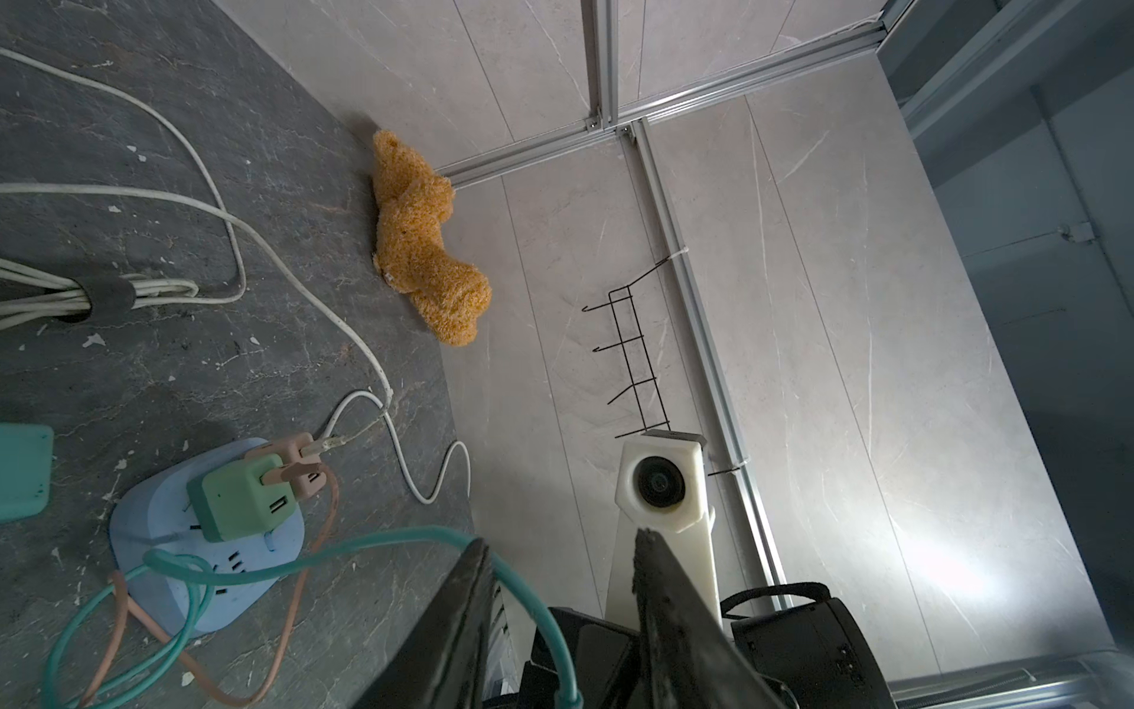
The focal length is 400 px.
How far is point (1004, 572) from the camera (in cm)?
61.4
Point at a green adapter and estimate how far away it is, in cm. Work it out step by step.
Location: (238, 506)
Edge pixels: (230, 462), (254, 534)
Apparent size = sqrt((254 - 230)^2 + (534 - 462)^2) = 76 px
Actual size: about 4.3 cm
Distance from the camera = focal length * actual size / apparent size = 400 * 4.3 / 76 = 22.6 cm
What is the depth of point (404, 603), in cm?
46.2
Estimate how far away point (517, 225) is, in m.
0.81
